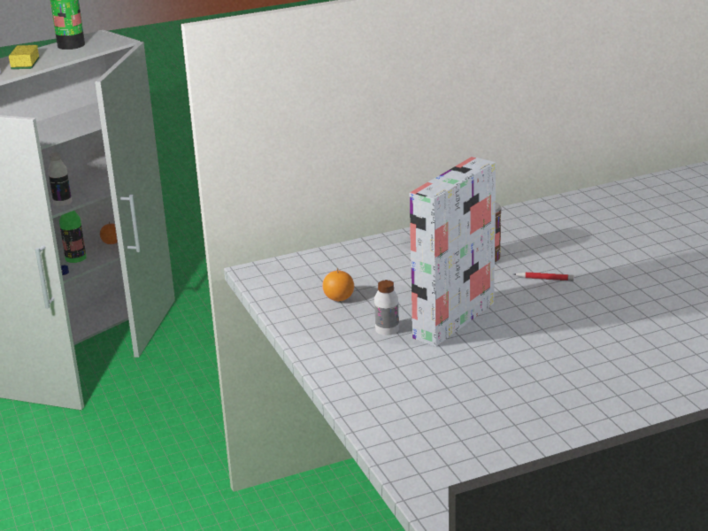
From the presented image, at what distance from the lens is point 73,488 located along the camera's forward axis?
300.7 cm

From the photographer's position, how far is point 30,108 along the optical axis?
136.87 inches

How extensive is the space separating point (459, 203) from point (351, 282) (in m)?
0.33

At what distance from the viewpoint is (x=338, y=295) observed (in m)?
2.44

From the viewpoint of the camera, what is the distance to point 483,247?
234.0 centimetres

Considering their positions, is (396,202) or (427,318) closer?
(427,318)

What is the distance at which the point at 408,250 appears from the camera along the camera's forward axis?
265.0 centimetres

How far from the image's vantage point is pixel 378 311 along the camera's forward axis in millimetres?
2325

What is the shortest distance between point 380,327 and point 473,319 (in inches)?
7.26

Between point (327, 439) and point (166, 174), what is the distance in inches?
77.77

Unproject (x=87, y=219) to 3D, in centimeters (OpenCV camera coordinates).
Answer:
(-80.3, -14.0, 373.2)

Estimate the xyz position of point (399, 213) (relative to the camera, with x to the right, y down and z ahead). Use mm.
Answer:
(104, -118, 2828)

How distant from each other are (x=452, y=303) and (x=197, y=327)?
1.52 meters

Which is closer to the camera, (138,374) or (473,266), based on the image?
(473,266)

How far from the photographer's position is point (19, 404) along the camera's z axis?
3345 mm

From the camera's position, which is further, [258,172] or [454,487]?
[258,172]

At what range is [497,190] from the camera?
9.544ft
